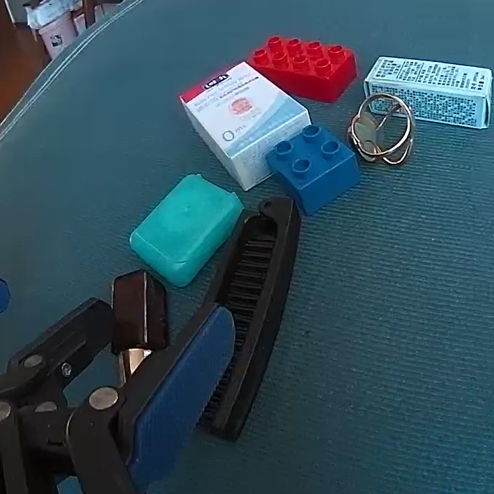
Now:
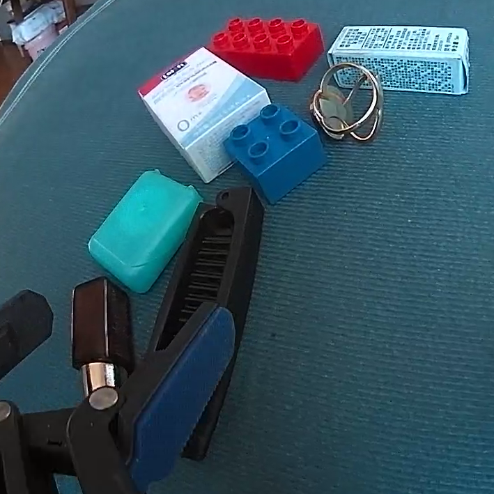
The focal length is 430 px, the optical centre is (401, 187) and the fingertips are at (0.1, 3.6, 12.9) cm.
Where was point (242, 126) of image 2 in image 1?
[285, 142]
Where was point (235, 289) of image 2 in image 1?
[276, 289]
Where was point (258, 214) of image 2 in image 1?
[297, 224]
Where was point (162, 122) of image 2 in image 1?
[205, 130]
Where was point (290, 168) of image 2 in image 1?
[328, 184]
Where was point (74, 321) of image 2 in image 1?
[115, 310]
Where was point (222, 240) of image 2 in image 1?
[265, 244]
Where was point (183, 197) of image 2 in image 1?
[226, 202]
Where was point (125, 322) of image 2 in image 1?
[162, 312]
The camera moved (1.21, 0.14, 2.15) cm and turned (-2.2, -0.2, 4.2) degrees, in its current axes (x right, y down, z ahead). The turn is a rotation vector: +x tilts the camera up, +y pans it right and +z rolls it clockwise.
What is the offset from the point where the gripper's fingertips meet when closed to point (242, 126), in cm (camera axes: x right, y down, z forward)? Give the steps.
In image 1: (285, 142)
Lens distortion: too large to triangulate
Depth by eye ≈ 17.1 cm
Right of the camera ≈ -6.7 cm
Down from the camera ≈ -2.6 cm
From the fingertips = (right, down, depth) - fingertips = (-6.7, -2.6, 17.1) - (0.1, 3.6, 12.9) = (-6.8, -6.2, 4.2) cm
Between the fingers? no
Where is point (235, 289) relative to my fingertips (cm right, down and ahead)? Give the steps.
In image 1: (276, 289)
Lens distortion: too large to triangulate
Depth by eye ≈ 13.3 cm
Right of the camera ≈ -5.5 cm
Down from the camera ≈ 3.4 cm
From the fingertips = (right, down, depth) - fingertips = (-5.5, 3.4, 13.3) - (0.1, 3.6, 12.9) = (-5.6, -0.2, 0.4) cm
Between the fingers? no
